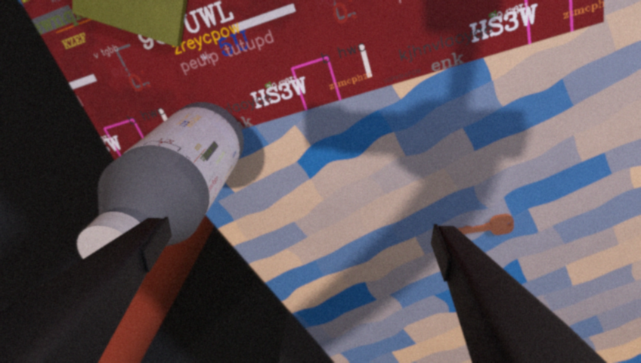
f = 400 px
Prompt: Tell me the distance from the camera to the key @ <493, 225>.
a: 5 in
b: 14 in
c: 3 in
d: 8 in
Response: b

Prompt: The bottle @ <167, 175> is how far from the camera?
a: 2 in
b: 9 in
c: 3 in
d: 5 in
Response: b

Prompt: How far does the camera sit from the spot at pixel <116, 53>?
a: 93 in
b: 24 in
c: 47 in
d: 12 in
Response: d

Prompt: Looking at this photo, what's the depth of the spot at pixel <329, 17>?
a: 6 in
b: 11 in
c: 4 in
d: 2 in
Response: b

